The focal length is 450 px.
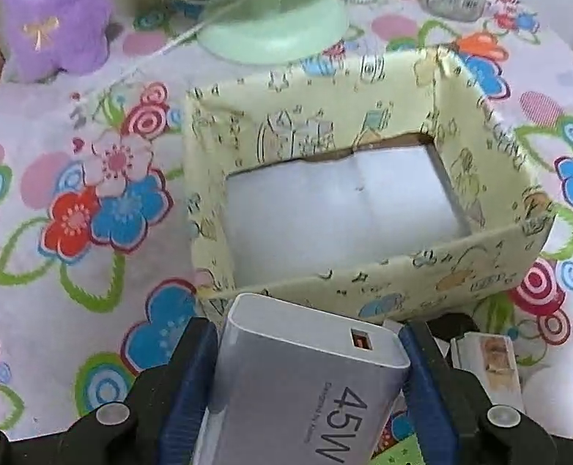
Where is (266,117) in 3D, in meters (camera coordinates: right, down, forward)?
(-0.014, -0.079, 0.303)

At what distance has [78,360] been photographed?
0.29 m

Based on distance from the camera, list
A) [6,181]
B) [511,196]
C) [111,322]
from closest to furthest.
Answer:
1. [511,196]
2. [111,322]
3. [6,181]

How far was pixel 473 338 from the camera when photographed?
0.25 metres

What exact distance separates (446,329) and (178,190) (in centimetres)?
23.3

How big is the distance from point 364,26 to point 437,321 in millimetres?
345

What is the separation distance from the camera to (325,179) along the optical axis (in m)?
0.35

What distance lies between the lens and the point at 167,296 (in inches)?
12.33

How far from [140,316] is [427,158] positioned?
0.26 metres

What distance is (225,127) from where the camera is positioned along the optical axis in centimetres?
30.8

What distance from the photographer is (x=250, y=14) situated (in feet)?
1.47

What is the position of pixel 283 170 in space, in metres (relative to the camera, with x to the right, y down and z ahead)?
(-0.003, -0.048, 0.353)

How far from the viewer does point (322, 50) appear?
44.5cm

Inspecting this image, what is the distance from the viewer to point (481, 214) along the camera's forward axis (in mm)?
287

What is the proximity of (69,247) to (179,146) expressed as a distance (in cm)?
12.9

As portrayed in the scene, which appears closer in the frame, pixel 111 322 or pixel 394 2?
pixel 111 322

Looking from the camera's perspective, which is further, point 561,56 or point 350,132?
point 561,56

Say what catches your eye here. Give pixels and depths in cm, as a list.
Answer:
- gray charger (300, 415): 9.9 cm
